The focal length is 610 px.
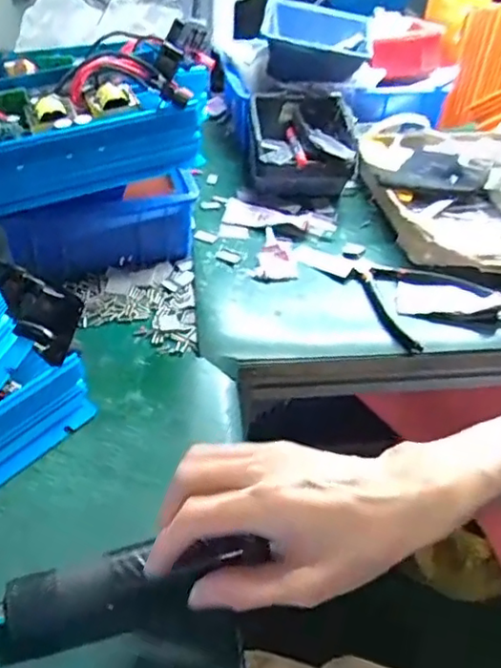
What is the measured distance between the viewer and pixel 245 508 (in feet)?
1.05

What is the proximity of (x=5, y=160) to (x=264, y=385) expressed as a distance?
12.03 inches

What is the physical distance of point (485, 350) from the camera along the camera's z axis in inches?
22.47

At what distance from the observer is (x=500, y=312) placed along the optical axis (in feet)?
1.94

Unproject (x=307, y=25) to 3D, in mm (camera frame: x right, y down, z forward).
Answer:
(77, -415, 804)

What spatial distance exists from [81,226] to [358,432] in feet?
1.43

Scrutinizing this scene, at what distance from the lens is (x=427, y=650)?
115.0 centimetres

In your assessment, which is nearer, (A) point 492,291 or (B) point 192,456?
(B) point 192,456

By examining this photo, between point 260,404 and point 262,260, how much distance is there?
0.15 m

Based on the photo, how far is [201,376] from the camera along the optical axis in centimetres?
54.0

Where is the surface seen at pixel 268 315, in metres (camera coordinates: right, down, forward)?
(0.017, -0.019, 0.596)

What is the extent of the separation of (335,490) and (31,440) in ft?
0.83

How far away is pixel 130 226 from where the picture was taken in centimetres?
60.5

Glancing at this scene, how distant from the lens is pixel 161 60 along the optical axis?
523mm

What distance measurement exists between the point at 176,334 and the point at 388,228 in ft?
0.98

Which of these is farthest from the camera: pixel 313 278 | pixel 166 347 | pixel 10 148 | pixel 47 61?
pixel 47 61

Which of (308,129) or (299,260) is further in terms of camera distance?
(308,129)

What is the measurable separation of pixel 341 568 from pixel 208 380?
242 mm

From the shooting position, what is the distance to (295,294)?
24.45 inches

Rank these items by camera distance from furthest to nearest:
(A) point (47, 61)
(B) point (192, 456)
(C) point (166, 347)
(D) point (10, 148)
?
1. (A) point (47, 61)
2. (C) point (166, 347)
3. (D) point (10, 148)
4. (B) point (192, 456)

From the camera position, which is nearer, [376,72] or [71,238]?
[71,238]

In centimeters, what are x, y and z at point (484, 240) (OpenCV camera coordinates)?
(24.2, -9.7, 64.7)

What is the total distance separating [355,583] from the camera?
0.33 metres
